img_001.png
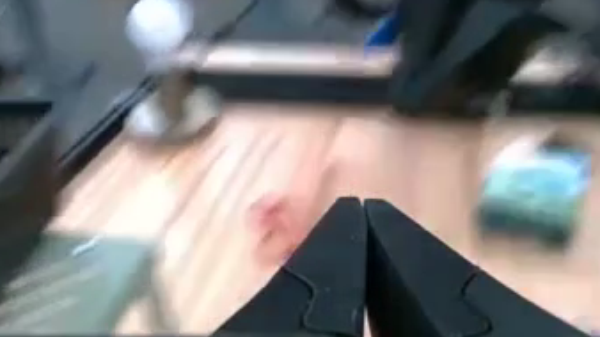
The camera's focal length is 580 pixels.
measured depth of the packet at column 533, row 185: 47.3 centimetres
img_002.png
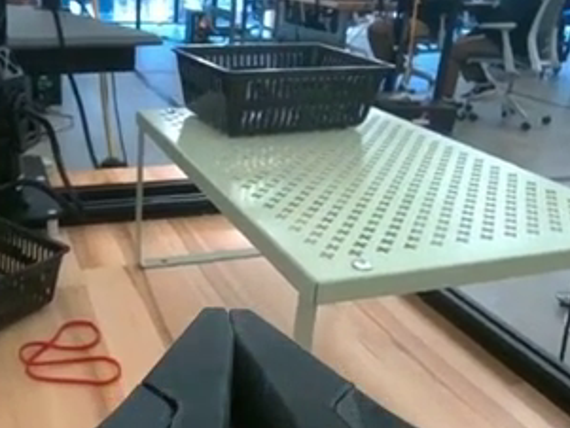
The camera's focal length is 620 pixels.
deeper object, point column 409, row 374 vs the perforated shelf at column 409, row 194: Point column 409, row 374
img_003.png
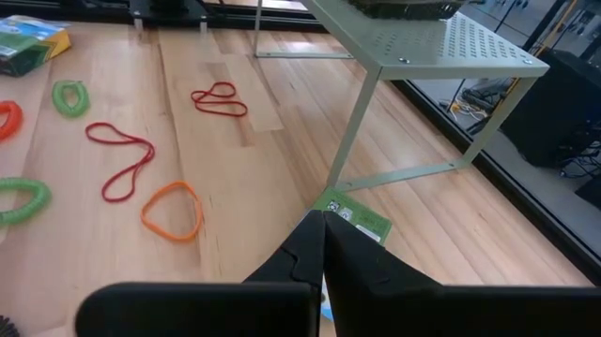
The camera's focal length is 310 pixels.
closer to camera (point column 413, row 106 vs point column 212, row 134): Point column 212, row 134
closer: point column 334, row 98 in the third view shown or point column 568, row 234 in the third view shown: Point column 568, row 234 in the third view shown
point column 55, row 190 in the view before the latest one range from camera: 67.7 centimetres
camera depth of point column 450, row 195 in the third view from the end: 51.8 centimetres
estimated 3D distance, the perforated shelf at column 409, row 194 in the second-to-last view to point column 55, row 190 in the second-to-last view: 44.2 centimetres
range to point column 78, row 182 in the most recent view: 28.5 centimetres
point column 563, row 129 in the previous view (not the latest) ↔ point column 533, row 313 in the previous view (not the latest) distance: 278.8 centimetres
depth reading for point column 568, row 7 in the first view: 28.1 centimetres
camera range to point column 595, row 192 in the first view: 50.5 centimetres
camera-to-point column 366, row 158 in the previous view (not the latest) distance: 45.8 centimetres
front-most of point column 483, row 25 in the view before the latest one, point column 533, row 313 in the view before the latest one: Point column 533, row 313 in the view before the latest one
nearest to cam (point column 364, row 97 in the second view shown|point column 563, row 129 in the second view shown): Point column 364, row 97 in the second view shown
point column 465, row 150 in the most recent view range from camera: 44.7 centimetres
